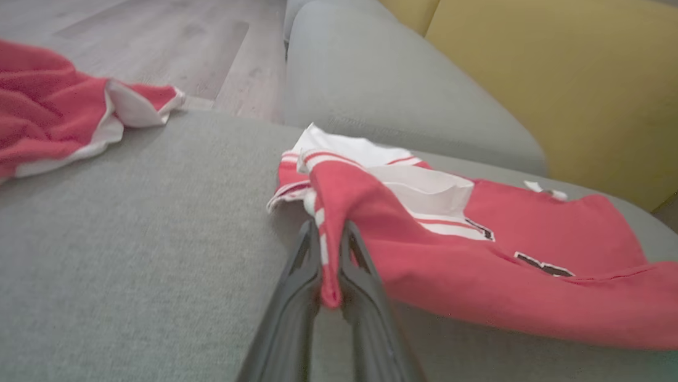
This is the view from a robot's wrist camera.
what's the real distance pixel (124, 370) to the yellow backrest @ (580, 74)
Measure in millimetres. Roughly 928 millimetres.
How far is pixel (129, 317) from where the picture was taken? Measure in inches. Looks like 6.0 inches.
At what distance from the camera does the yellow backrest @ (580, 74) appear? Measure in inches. The yellow backrest @ (580, 74) sits about 27.3 inches away.
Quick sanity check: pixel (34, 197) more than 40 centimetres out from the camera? No.
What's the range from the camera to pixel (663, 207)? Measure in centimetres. Close to 73.0 centimetres.
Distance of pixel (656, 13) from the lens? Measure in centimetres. The depth is 59.5 centimetres.
